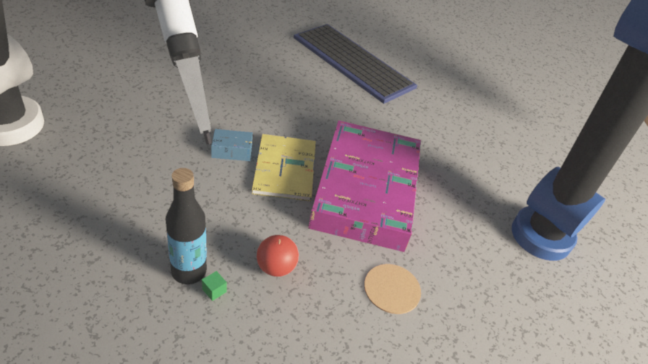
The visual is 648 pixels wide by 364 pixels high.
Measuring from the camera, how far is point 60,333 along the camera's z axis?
802 mm

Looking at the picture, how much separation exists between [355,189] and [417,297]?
0.237 metres

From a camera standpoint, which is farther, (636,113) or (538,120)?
(538,120)

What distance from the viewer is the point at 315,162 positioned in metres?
1.151

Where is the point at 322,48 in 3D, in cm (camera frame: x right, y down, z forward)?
(-0.5, -36.9, 145.5)

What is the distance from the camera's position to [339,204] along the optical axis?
99.7cm

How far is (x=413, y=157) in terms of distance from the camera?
112.2 centimetres

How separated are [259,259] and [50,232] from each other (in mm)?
372

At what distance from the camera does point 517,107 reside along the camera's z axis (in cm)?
141.6

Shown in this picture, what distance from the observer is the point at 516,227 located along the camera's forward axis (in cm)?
106.5

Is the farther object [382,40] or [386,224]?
[382,40]

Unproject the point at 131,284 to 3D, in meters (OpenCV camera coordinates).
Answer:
(-0.319, 0.170, 0.878)

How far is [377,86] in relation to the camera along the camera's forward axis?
1.361 meters

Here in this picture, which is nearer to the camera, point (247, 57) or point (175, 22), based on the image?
point (175, 22)

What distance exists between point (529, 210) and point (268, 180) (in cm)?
53.8

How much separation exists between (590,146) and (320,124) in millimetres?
594

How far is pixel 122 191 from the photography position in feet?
3.332
